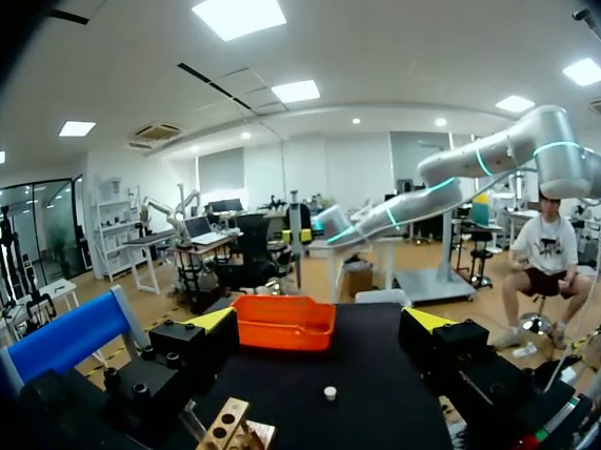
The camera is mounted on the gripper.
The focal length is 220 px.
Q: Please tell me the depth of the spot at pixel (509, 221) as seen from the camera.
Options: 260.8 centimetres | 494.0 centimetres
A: 260.8 centimetres
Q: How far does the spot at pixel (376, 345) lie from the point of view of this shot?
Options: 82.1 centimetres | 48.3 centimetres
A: 48.3 centimetres
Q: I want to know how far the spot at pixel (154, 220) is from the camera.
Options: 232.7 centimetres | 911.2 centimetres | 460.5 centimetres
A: 460.5 centimetres
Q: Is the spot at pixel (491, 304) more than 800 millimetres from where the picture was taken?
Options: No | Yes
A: Yes
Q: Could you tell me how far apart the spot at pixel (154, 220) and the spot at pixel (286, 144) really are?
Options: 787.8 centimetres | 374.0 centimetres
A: 374.0 centimetres
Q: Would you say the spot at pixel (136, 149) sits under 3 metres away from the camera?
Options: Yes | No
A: No
